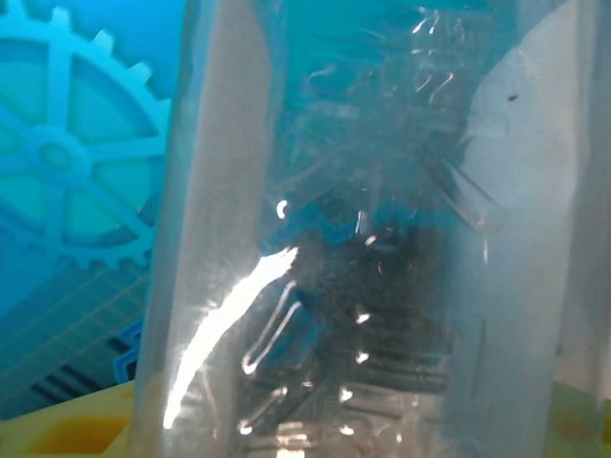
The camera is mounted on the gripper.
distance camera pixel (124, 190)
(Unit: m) 0.465 m
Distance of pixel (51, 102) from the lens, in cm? 41.3 cm
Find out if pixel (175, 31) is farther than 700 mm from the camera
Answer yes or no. no
